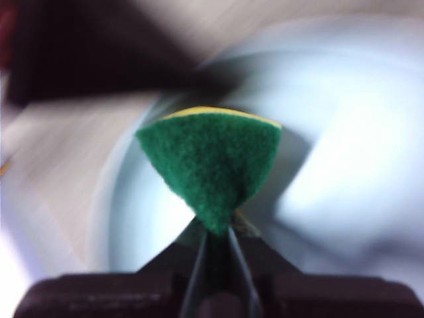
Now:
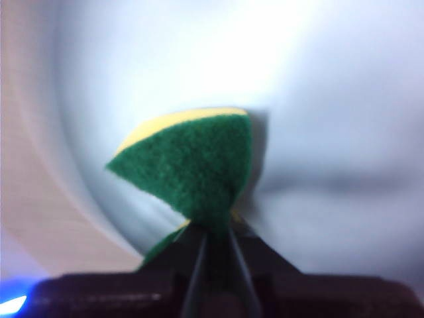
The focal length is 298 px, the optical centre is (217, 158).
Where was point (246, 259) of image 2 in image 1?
on the gripper
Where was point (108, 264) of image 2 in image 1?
out of view
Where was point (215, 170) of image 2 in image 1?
moved
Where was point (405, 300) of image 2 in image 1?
on the gripper
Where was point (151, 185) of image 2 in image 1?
moved
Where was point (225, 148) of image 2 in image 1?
moved
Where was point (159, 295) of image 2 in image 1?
on the gripper
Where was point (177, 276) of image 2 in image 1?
on the gripper
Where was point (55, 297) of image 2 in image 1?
on the gripper
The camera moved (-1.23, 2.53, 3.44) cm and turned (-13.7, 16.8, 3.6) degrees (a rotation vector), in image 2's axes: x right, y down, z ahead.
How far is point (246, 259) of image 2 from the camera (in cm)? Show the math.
In image 1: it moves with the camera, so can't triangulate
Estimated depth ≈ 8.7 cm
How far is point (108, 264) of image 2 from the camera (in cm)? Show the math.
In image 1: out of view, so can't triangulate
Estimated depth ≈ 19.4 cm
